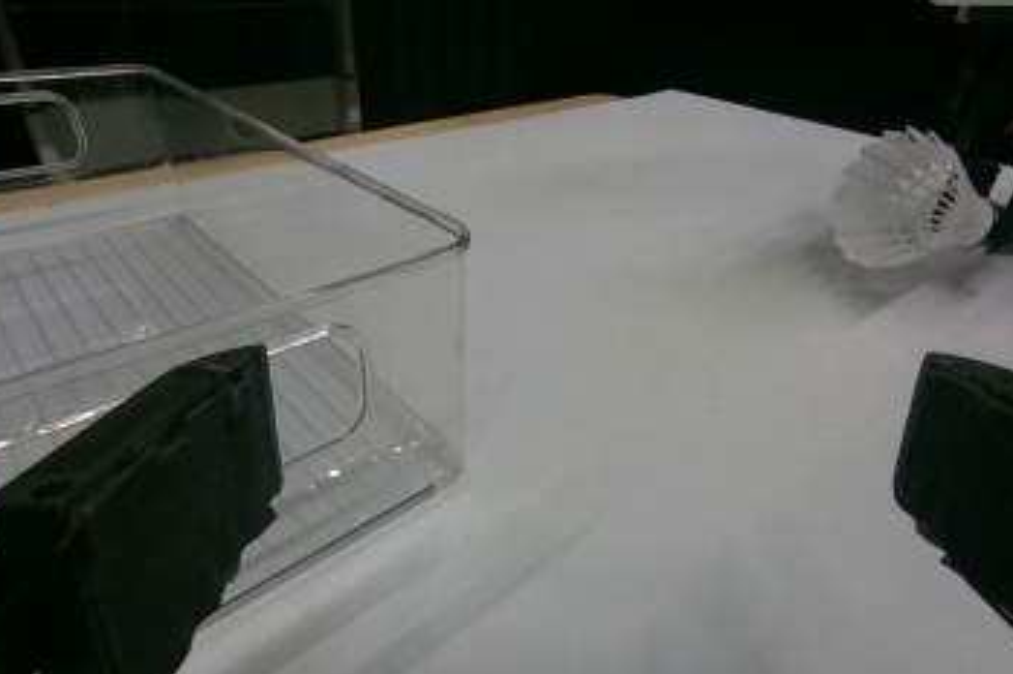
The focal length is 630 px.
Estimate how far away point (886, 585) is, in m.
0.171
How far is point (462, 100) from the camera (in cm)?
148.5
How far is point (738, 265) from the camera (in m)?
0.333
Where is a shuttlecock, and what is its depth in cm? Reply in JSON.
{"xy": [909, 210], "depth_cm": 29.5}
